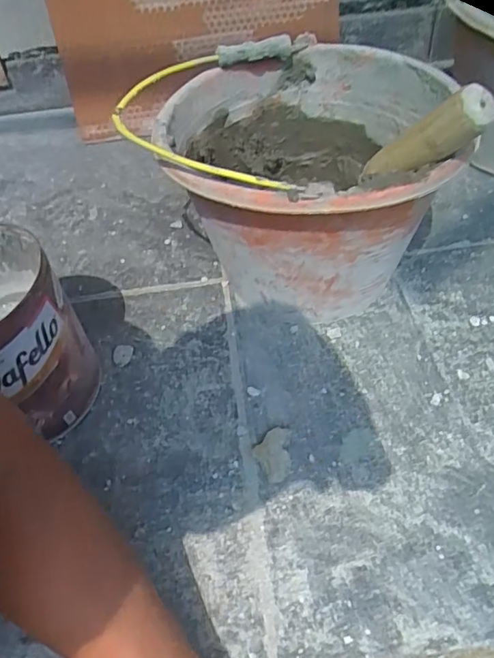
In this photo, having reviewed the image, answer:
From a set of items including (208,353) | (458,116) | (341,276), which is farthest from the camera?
(208,353)

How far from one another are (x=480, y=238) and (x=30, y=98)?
76.7cm

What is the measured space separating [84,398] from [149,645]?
0.249m

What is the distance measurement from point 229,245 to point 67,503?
277mm

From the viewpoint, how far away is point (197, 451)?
1.591ft

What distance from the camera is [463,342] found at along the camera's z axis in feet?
1.767

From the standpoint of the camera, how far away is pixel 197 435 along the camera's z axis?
1.625 ft

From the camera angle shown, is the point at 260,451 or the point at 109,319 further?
the point at 109,319

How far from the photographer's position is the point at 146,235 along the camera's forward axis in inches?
26.93

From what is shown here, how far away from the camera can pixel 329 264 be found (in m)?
0.477

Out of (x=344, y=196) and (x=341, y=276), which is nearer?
(x=344, y=196)

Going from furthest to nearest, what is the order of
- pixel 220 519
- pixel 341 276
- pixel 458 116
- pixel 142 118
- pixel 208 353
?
pixel 142 118
pixel 208 353
pixel 341 276
pixel 220 519
pixel 458 116

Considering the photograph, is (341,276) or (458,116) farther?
(341,276)

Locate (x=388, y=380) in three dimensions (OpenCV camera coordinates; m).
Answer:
(0.140, 0.051, 0.517)

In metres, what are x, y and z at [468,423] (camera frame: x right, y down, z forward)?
(0.204, 0.087, 0.482)

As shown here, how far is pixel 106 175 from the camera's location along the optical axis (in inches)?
30.68

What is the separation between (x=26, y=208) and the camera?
74.0cm

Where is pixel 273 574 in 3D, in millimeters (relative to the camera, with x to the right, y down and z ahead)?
(21, 194, 412)

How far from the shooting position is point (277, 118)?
59.9cm

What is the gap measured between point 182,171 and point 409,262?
1.048 ft

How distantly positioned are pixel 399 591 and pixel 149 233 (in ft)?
1.628

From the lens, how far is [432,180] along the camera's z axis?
0.408 metres

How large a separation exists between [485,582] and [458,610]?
0.031 meters
